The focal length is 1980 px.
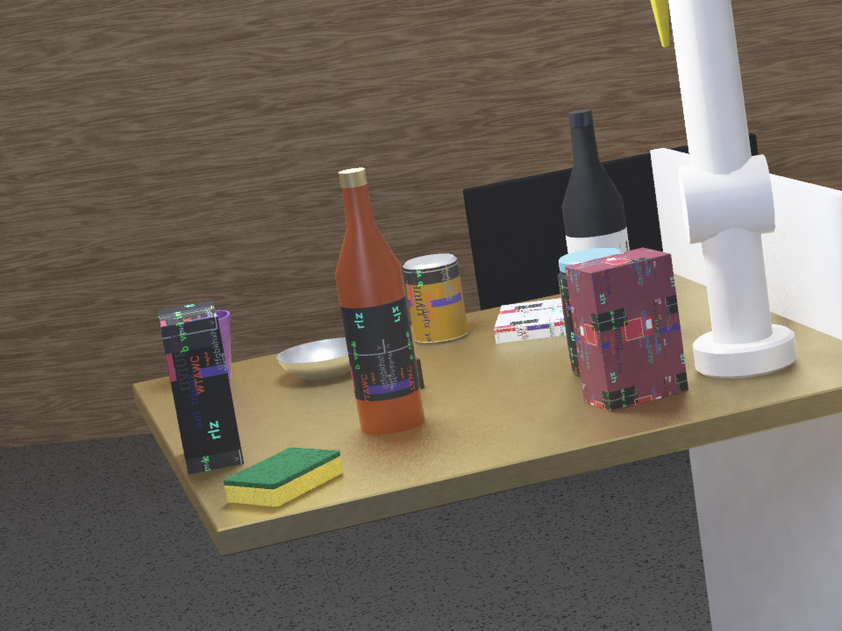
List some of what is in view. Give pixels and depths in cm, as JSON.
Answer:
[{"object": "can", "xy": [435, 299], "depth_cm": 264.2}, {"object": "bottle", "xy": [375, 319], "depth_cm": 223.7}]

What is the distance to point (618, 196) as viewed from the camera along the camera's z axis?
2.447m

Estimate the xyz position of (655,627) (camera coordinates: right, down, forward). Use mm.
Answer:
(474, 632, 4005)

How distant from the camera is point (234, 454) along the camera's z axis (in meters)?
2.232

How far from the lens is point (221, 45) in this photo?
227.93 inches

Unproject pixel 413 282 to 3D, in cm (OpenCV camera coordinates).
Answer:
(-1.0, -4.4, 264.7)

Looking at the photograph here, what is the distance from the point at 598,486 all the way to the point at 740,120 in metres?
2.776

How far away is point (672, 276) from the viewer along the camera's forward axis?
2.219m

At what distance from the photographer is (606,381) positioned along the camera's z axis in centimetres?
220.5

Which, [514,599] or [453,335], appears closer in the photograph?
[453,335]

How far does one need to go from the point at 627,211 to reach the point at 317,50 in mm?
1189

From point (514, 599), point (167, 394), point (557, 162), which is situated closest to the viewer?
point (167, 394)

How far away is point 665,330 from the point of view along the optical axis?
222.6 centimetres

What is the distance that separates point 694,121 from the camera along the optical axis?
224.9 centimetres

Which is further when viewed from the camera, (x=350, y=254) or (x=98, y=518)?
(x=98, y=518)

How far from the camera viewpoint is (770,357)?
2260mm

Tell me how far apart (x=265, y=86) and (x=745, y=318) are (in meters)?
3.682

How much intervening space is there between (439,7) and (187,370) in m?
3.579
